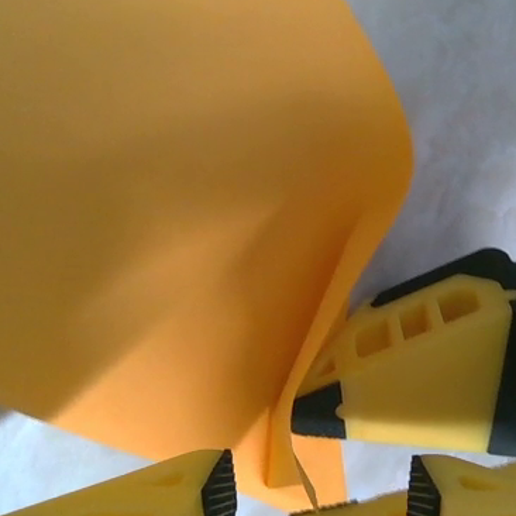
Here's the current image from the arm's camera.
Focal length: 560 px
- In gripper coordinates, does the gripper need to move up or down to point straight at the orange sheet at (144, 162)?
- Up
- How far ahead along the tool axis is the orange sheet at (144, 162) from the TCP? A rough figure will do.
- 3 cm
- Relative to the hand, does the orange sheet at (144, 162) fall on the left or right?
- Left
